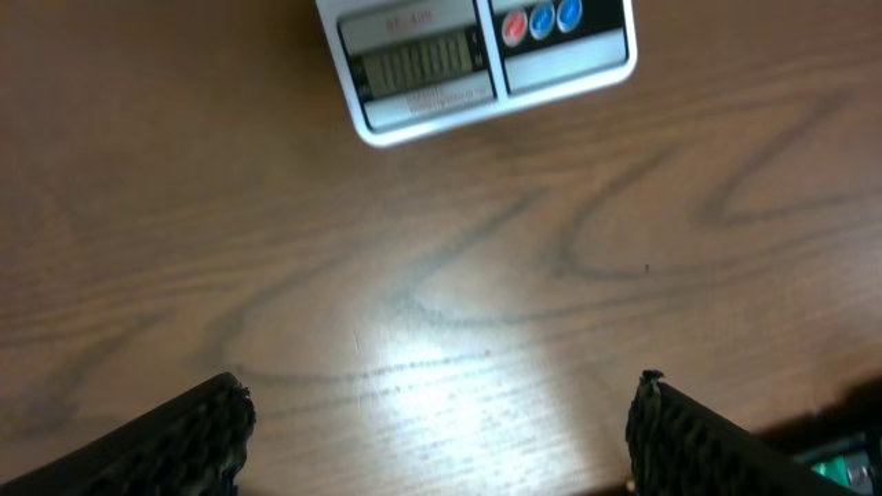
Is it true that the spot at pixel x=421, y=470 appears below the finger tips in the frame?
Yep

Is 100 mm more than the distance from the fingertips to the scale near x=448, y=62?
Nope

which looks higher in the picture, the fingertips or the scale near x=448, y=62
The scale near x=448, y=62

